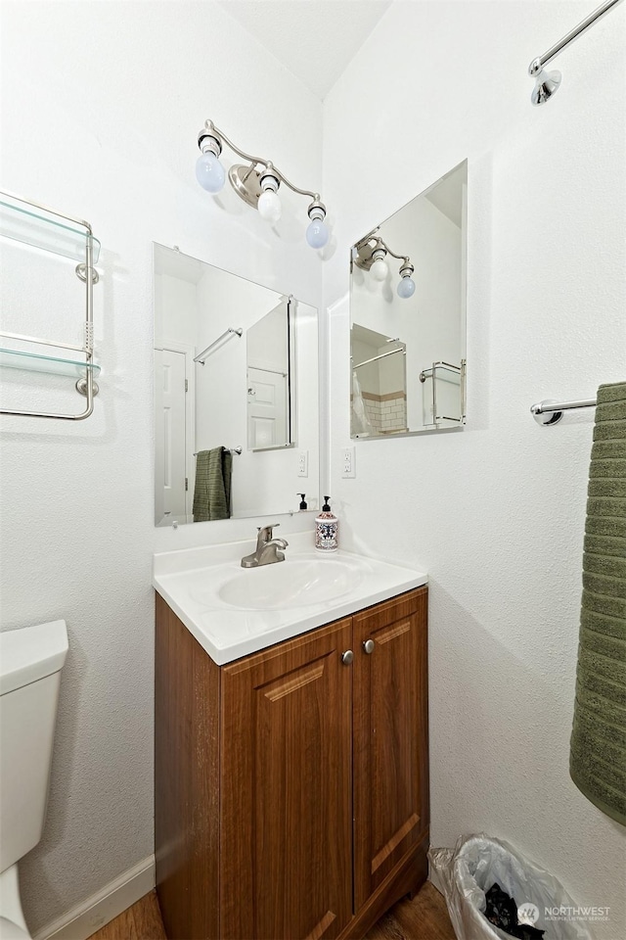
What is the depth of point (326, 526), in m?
1.39
